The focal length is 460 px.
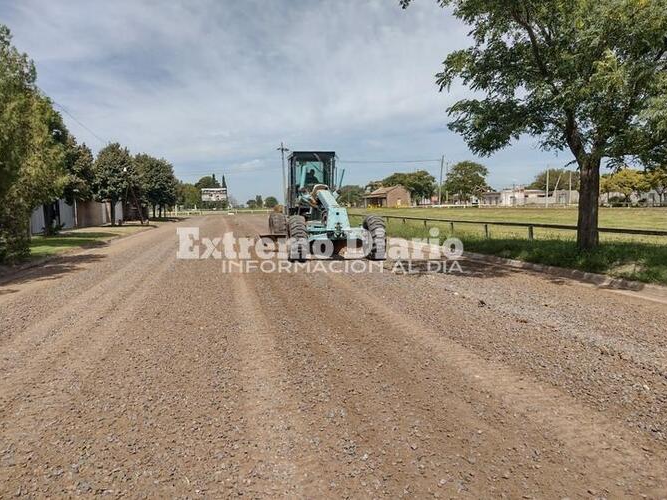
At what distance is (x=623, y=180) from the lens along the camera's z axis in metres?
77.4

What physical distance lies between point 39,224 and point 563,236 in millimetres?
29839

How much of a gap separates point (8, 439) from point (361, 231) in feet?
35.5

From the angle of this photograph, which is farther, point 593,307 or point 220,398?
point 593,307

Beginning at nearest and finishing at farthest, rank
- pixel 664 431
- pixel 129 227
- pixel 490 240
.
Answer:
1. pixel 664 431
2. pixel 490 240
3. pixel 129 227

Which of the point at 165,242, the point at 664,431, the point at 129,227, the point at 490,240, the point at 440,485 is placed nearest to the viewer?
the point at 440,485

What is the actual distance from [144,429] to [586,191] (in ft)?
37.5

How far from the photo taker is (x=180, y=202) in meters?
77.9

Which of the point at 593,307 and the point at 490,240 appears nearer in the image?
the point at 593,307

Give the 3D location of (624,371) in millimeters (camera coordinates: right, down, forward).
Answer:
(2961, 1239, 4756)

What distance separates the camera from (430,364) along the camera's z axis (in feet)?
16.3

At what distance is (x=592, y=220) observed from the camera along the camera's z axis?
454 inches

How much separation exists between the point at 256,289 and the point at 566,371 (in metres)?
5.92

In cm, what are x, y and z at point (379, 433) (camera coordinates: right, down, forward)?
(35, 141, 354)

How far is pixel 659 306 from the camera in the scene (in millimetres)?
7787

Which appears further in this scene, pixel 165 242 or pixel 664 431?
pixel 165 242

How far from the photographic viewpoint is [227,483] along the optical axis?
2.91 meters

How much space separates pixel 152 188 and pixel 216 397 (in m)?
46.0

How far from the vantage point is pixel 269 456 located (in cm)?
322

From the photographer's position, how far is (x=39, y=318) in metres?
6.98

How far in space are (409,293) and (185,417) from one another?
565cm

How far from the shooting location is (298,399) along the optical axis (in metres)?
4.12

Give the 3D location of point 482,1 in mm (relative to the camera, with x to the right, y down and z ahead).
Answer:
(3220, -5380, 10024)
